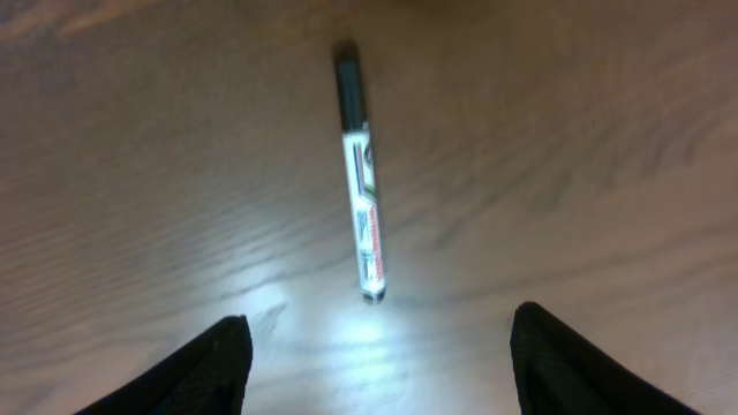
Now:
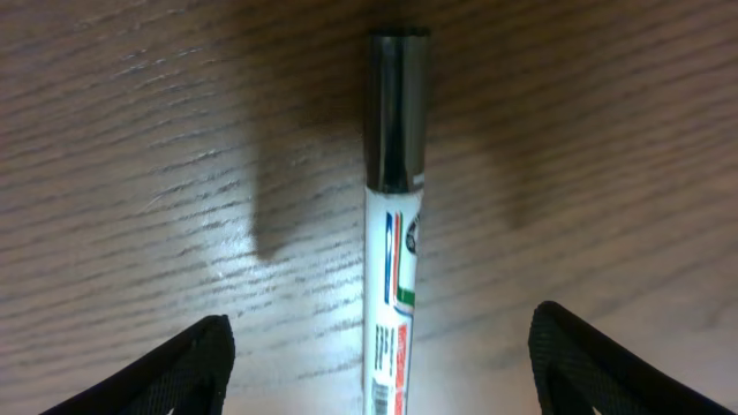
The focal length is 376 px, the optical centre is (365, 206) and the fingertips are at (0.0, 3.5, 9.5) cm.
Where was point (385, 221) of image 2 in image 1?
[352, 149]
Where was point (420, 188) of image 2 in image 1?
[367, 129]
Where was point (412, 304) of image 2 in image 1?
[375, 195]
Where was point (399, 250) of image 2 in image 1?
[361, 163]
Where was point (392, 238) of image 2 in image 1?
[357, 157]
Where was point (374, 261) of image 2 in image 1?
[350, 173]
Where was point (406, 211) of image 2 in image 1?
[362, 141]
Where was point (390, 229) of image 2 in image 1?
[355, 152]
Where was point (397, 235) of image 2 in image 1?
[359, 155]
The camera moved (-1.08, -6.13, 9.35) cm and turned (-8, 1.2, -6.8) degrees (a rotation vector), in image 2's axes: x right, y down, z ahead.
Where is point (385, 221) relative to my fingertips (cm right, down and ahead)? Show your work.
Same point in image 1: (352, 149)
Lens distortion: small
Without the rotation = (352, 149) rotated by (8, -1.2, 6.8) degrees = (354, 92)
Shift in y = 92 − 221 = -129 px
Pixels from centre = 92 − 206 = -114 px
Depth = (focal length × move down − pixels from centre × move ahead) / shift = (376 × (-6.13) − (-114) × 9.35) / (-129) = (-2304.88 − (-1065.9)) / (-129) = -1238.98 / (-129) = 9.6 cm
Right of the camera = (x − centre x) × depth / focal length = (385 − 365) × 9.6 / 376 = 0.5 cm
Down from the camera = (y − centre y) × depth / focal length = (221 − 206) × 9.6 / 376 = 0.4 cm
Offset = (right, down, depth) − fingertips = (0.5, 0.4, 9.6) − (0.0, 3.5, 9.5) = (0.5, -3.1, 0.1) cm
Between the fingers? no
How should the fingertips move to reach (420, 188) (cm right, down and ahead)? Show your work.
Same point in image 1: (367, 129)
Lens distortion: small
Without the rotation = (367, 129) rotated by (8, -1.2, 6.8) degrees = (372, 73)
Shift in y = 73 − 188 = -115 px
Pixels from centre = 73 − 206 = -133 px
Depth = (focal length × move down − pixels from centre × move ahead) / shift = (376 × (-6.13) − (-133) × 9.35) / (-115) = (-2304.88 − (-1243.55)) / (-115) = -1061.33 / (-115) = 9.2 cm
Right of the camera = (x − centre x) × depth / focal length = (420 − 365) × 9.2 / 376 = 1.3 cm
Down from the camera = (y − centre y) × depth / focal length = (188 − 206) × 9.2 / 376 = -0.4 cm
Offset = (right, down, depth) − fingertips = (1.3, -0.4, 9.2) − (0.0, 3.5, 9.5) = (1.3, -3.9, -0.3) cm
Between the fingers? no
